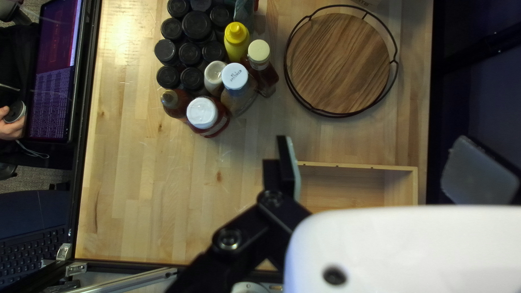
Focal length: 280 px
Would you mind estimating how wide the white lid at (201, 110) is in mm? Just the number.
55
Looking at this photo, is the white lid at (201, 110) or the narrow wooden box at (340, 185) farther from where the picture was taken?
narrow wooden box
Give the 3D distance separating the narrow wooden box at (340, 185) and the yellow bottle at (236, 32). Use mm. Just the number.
387
